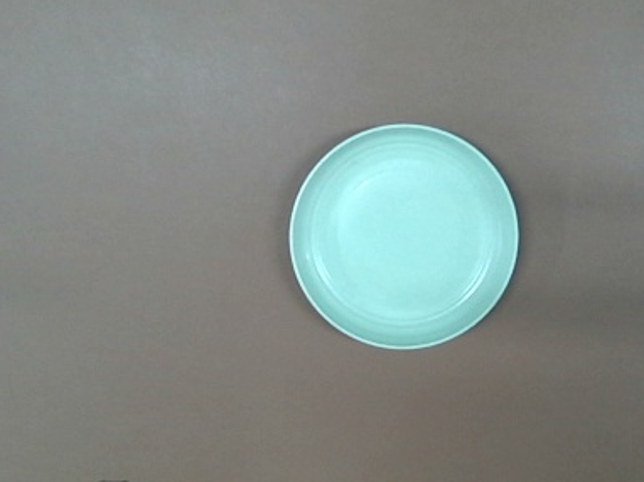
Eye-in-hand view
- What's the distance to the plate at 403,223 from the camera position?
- 59.0 cm
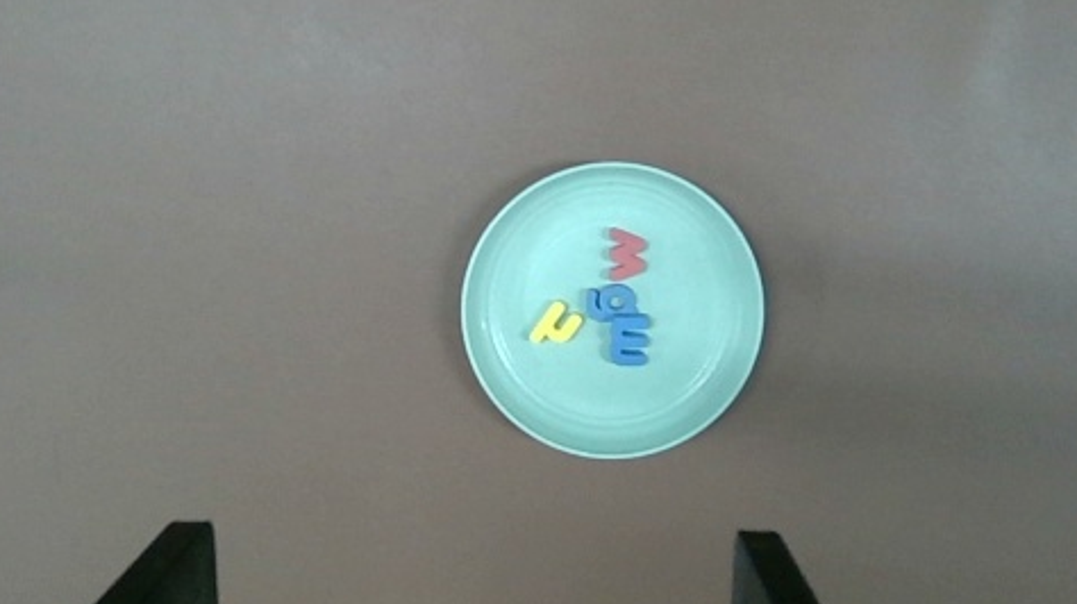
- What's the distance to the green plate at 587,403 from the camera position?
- 61.1 cm
